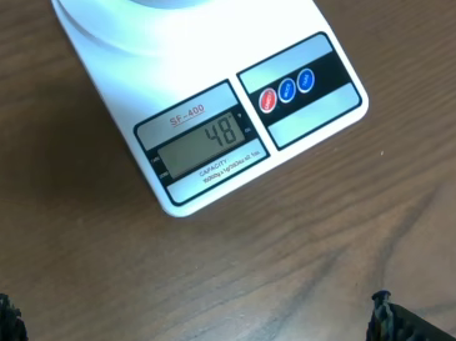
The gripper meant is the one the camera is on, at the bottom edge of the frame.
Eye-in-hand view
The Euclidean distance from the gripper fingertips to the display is 0.17 metres.
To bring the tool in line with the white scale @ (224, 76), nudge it right.
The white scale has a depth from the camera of 0.25 metres.
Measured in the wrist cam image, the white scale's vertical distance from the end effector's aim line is 0.02 metres up.
